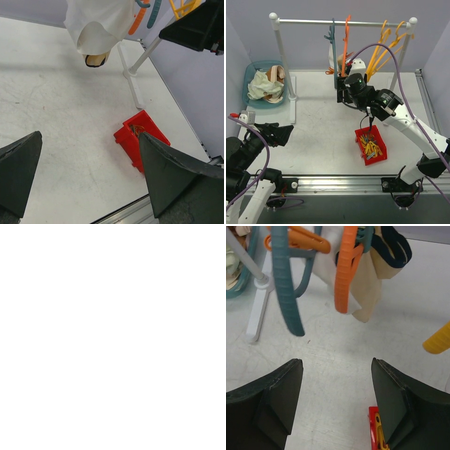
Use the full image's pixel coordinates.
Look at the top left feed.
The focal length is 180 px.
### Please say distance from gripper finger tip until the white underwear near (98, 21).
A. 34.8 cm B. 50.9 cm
A. 34.8 cm

